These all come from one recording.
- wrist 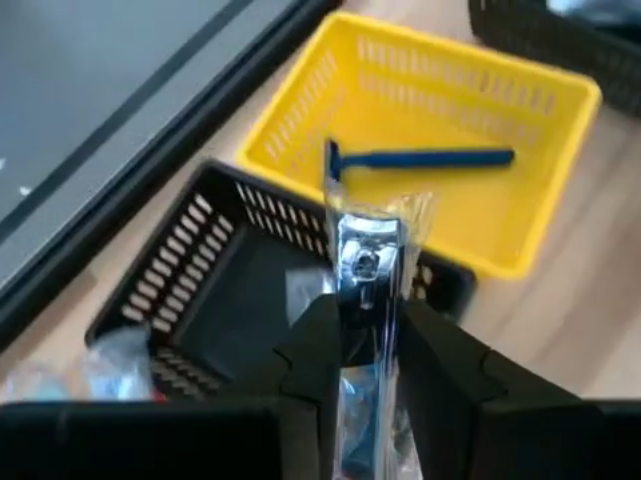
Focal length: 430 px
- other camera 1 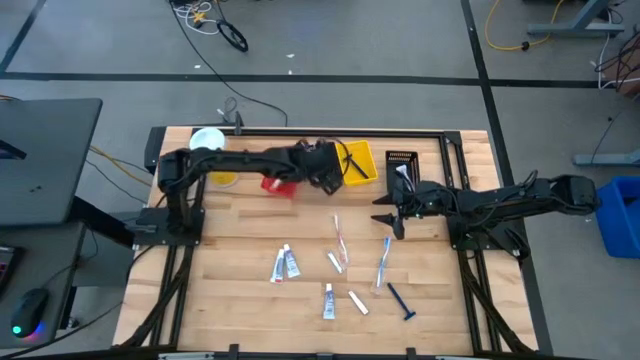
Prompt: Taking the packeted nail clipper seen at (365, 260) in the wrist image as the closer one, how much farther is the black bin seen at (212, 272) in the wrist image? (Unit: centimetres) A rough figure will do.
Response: 17 cm

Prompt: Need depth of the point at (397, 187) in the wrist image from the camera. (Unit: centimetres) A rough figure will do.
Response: 26 cm

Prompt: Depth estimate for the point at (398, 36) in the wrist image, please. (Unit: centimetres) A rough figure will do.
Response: 24 cm

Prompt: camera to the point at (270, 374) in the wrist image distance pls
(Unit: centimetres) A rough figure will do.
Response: 7 cm

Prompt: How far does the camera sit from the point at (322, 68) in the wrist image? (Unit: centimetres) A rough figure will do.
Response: 25 cm

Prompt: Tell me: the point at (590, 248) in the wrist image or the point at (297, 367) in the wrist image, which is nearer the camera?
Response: the point at (297, 367) in the wrist image

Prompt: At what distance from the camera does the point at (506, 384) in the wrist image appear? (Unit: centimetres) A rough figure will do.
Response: 6 cm

